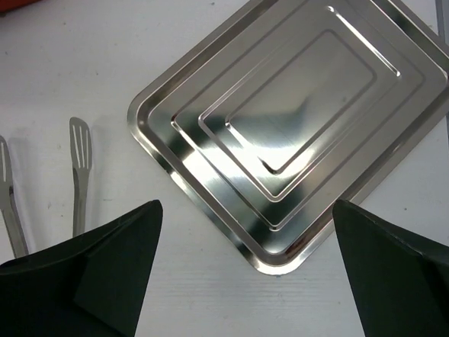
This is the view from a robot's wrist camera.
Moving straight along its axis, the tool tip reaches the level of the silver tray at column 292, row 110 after 18.7 centimeters.
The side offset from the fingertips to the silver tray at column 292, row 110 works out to 5.0 centimeters to the right.
